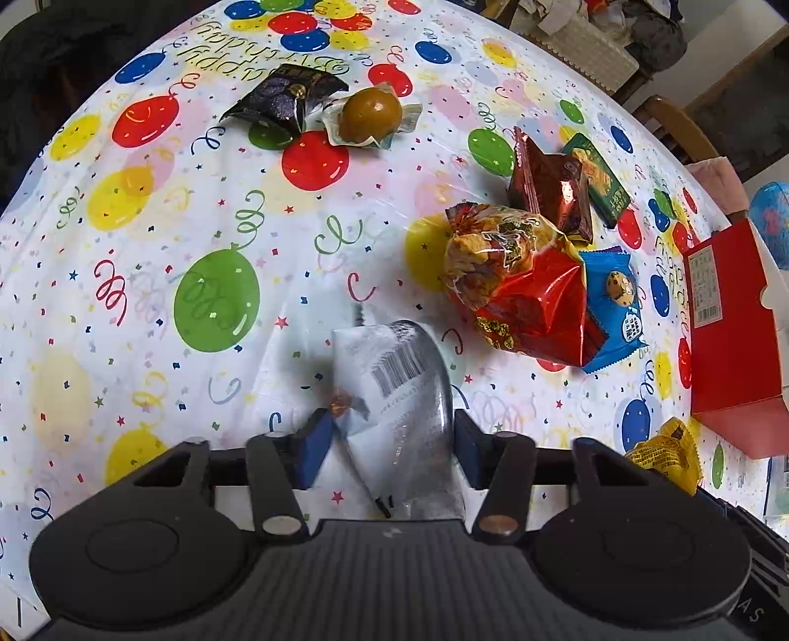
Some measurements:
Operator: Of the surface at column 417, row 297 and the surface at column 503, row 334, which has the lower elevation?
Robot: the surface at column 417, row 297
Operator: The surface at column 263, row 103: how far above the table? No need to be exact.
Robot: 2 centimetres
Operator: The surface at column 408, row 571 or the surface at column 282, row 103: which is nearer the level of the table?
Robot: the surface at column 282, row 103
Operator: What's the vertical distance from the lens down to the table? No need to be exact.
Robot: 17 centimetres
